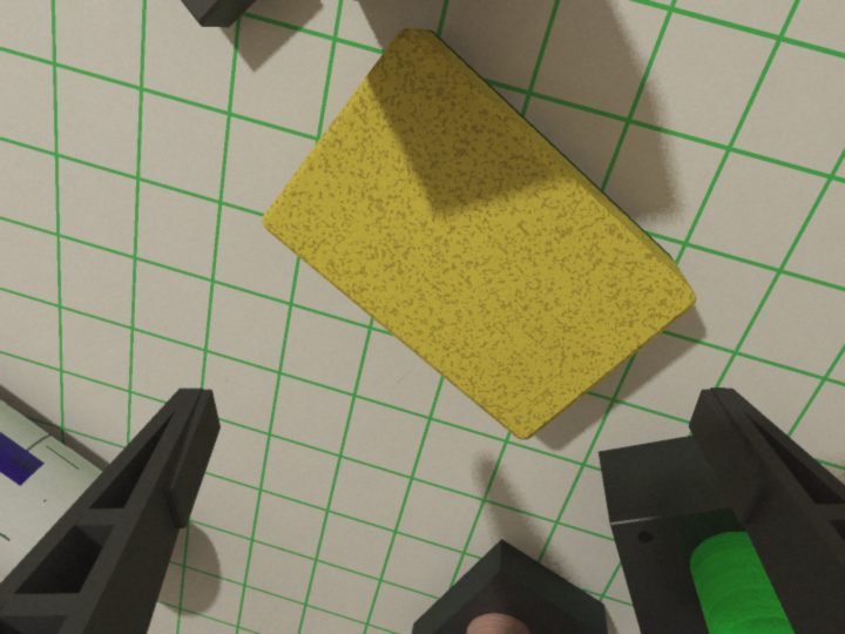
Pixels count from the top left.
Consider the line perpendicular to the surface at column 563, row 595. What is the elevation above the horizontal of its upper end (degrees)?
0 degrees.
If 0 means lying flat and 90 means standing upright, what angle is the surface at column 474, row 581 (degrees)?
90 degrees.
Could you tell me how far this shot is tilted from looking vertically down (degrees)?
26 degrees.
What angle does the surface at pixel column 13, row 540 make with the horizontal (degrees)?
27 degrees.
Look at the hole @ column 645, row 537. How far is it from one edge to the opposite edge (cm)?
0.5 centimetres.
